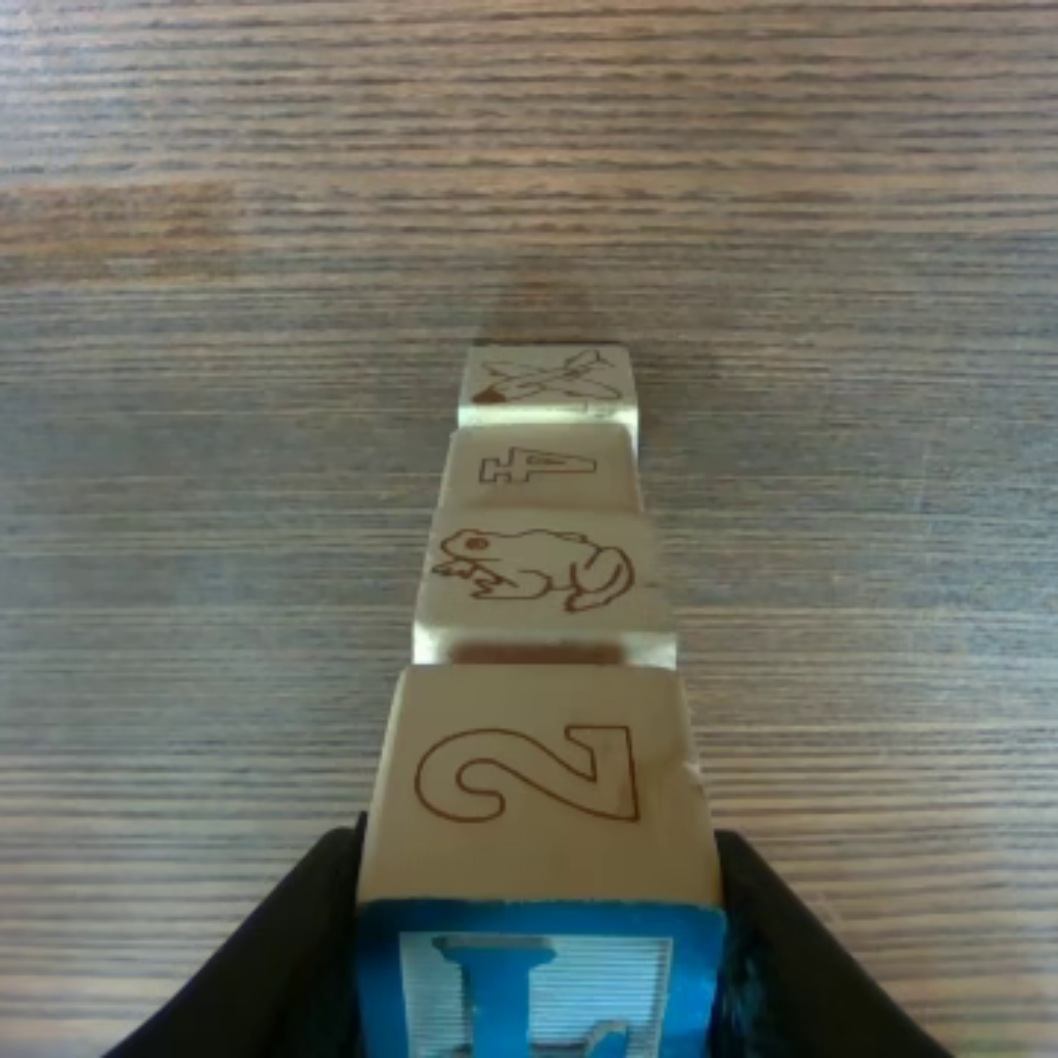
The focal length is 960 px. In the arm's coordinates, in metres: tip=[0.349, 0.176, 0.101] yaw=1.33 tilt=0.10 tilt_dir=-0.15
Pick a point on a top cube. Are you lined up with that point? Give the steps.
Top cube: pixel (545, 997)
Where the gripper would land: (535, 876)
Gap right in the picture ≈ 0.000 m
Gap up in the picture ≈ 0.004 m
Picture right, in the arm's axes = (cos(yaw), sin(yaw)) = (cos(1.33), sin(1.33)) = (0.238, 0.971)
Picture up, in the arm's axes = (-sin(yaw), cos(yaw)) = (-0.971, 0.238)
Move = gap right * picture right + gap up * picture up = 0.000 * (0.238, 0.971) + 0.004 * (-0.971, 0.238) = (-0.004, 0.001) m
Goal = tip + move = (0.349, 0.176) + (-0.004, 0.001) = (0.345, 0.177) m
Length of the move = sqrt((-0.004)^2 + 0.001^2) = 0.004 m
Lined up (within 0.02 m)? 0.004 < 0.02, so yes
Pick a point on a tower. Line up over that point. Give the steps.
Tower: pixel (545, 574)
Where the gripper would land: (535, 876)
Gap right in the picture ≈ 0.001 m
Gap up in the picture ≈ 0.017 m
Picture right, in the arm's axes = (cos(yaw), sin(yaw)) = (cos(1.33), sin(1.33)) = (0.238, 0.971)
Picture up, in the arm's axes = (-sin(yaw), cos(yaw)) = (-0.971, 0.238)
Move = gap right * picture right + gap up * picture up = 0.001 * (0.238, 0.971) + 0.017 * (-0.971, 0.238) = (-0.016, 0.005) m
Goal = tip + move = (0.349, 0.176) + (-0.016, 0.005) = (0.333, 0.181) m
Length of the move = sqrt((-0.016)^2 + 0.005^2) = 0.017 m
Lined up before the move (within 0.02 m)? 0.017 < 0.02, so yes
